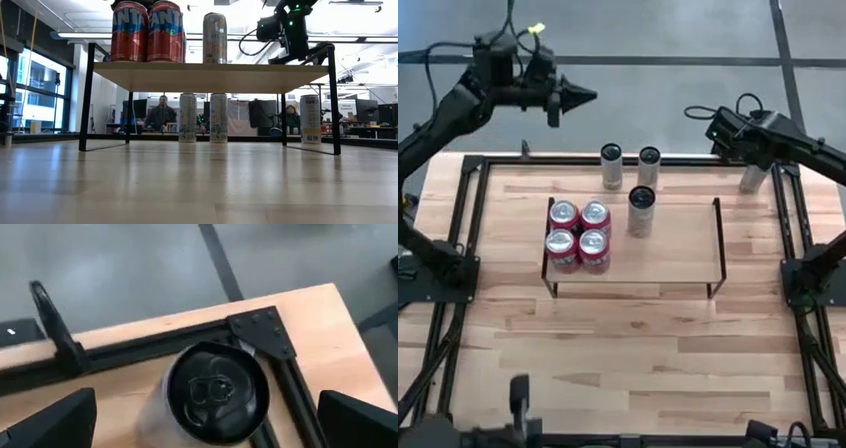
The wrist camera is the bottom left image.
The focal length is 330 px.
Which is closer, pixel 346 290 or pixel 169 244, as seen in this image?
pixel 169 244

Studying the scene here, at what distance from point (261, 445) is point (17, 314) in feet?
3.61

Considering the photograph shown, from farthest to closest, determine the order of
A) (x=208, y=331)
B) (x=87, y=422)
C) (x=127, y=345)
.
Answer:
(x=208, y=331) → (x=127, y=345) → (x=87, y=422)

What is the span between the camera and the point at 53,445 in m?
0.07

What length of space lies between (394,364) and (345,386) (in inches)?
51.72

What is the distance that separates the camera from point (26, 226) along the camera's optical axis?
1.28 metres

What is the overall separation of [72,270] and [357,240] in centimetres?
141.9

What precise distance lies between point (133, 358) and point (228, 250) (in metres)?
1.27

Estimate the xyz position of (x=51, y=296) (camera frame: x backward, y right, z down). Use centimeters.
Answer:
(-119.9, -54.7, -14.5)

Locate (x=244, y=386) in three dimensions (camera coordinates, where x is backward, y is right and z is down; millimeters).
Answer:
(-175, 24, 27)

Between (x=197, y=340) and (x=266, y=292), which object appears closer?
(x=197, y=340)

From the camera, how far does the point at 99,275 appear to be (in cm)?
128.5

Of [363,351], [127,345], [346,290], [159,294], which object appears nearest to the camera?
[127,345]

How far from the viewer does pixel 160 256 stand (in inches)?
54.82

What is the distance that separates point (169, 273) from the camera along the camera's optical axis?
4.505ft

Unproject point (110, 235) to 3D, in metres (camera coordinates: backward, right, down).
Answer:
(-1.370, -0.371, -0.417)

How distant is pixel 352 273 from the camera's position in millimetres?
1649

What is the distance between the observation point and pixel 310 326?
15.66 inches

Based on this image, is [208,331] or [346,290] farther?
[346,290]

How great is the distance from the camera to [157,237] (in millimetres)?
1427

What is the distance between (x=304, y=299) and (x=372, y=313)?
1355 millimetres

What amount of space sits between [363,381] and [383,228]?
1777mm

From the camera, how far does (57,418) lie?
0.254ft
